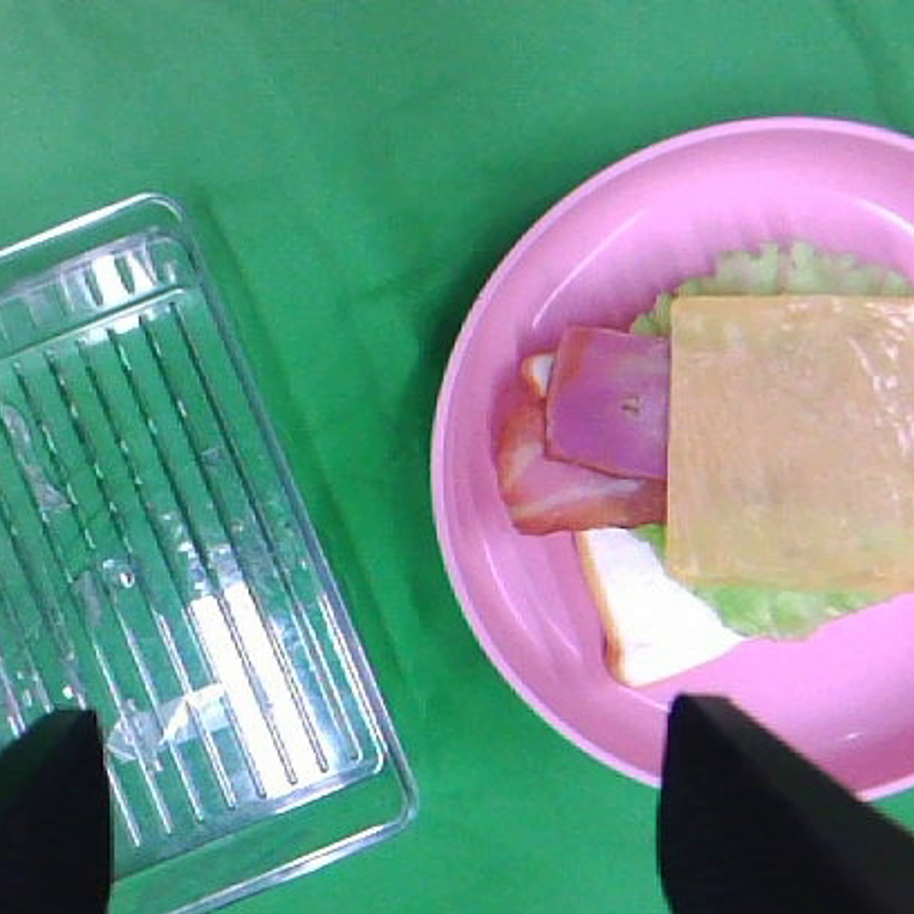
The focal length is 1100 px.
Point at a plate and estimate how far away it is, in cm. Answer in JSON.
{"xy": [912, 682], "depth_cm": 35.8}
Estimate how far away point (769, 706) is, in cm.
35.9
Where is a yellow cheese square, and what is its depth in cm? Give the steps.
Location: (809, 397)
Opposite edges: (804, 590), (813, 296)
Span in pixels = √((813 − 804)² + (590 − 296)²) = 294 px
True span ≈ 8.8 cm
Depth = focal length × true span / span in pixels = 1100 × 8.8 / 294 = 32.9 cm
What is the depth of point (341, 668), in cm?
36.5
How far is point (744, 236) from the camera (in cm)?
35.7
